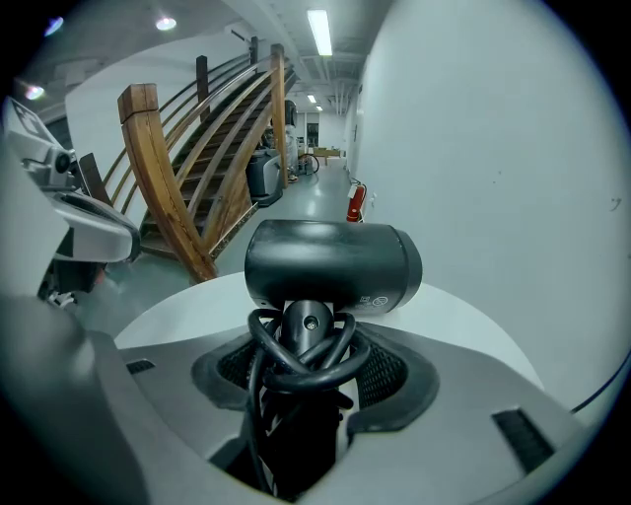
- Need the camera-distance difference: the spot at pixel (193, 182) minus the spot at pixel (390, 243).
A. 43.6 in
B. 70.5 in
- A
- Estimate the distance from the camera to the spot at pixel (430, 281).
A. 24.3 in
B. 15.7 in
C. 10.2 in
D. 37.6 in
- B
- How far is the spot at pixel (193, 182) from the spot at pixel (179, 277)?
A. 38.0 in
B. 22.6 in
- A
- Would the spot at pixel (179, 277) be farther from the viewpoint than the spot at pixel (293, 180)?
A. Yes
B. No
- B
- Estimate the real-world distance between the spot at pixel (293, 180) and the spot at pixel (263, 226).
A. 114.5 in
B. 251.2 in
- A
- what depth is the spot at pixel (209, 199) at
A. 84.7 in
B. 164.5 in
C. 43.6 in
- C
